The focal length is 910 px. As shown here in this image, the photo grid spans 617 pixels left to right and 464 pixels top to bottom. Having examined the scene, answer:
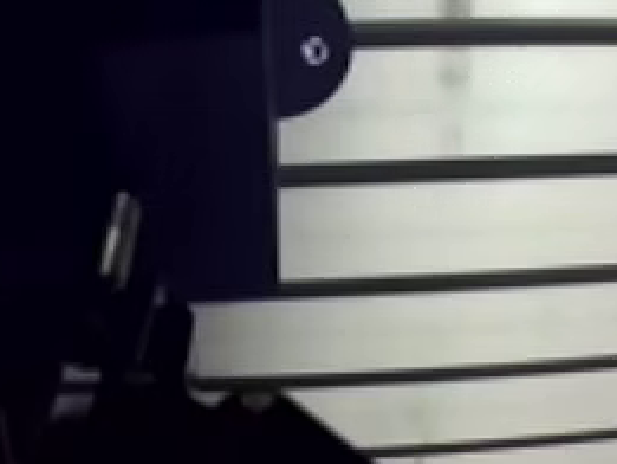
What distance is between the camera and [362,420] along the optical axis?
37.3 centimetres

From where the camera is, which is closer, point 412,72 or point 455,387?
point 412,72

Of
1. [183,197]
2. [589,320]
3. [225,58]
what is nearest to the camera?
[225,58]

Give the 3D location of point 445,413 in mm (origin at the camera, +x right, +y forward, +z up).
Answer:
(58, 373, -76)

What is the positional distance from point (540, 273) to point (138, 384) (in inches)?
8.86

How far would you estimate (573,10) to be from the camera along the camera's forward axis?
257 millimetres

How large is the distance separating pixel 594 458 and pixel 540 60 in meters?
0.215

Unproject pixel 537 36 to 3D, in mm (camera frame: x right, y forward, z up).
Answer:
(70, 266, 59)

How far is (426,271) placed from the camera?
320 millimetres

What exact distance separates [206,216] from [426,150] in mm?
100

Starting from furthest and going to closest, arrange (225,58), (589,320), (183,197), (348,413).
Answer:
(348,413) → (589,320) → (183,197) → (225,58)

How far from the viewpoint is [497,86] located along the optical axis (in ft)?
0.897

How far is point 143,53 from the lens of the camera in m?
0.183

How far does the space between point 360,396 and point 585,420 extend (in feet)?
0.341

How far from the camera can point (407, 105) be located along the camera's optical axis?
27.7cm

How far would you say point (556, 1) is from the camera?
0.254 meters

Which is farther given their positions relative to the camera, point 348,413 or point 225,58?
point 348,413

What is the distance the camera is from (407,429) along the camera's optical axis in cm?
37.8

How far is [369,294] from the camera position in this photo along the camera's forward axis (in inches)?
12.92

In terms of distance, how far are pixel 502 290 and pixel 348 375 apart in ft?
0.242

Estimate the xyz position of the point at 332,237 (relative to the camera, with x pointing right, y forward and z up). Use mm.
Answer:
(8, 309, -2)

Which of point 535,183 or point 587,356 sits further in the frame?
point 587,356

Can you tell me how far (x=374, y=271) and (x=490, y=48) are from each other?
0.093 meters
